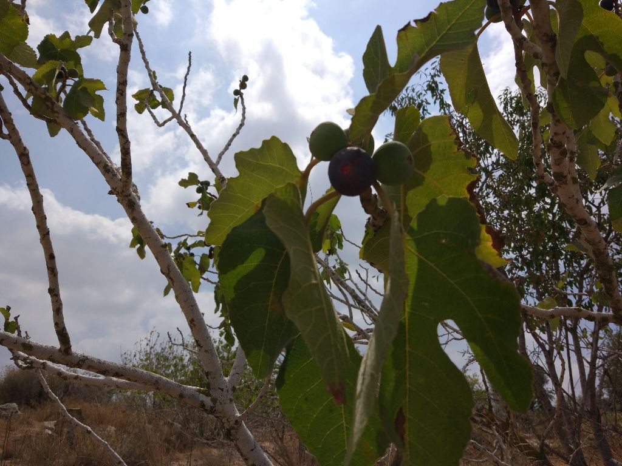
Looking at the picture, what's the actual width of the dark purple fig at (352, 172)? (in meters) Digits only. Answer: 0.031
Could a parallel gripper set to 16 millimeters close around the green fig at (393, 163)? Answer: No
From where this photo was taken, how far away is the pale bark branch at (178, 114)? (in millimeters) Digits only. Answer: 1288
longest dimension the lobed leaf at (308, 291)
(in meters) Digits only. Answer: 0.125
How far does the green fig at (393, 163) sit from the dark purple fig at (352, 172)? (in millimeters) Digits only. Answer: 30
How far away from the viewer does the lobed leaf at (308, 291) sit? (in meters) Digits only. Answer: 0.343
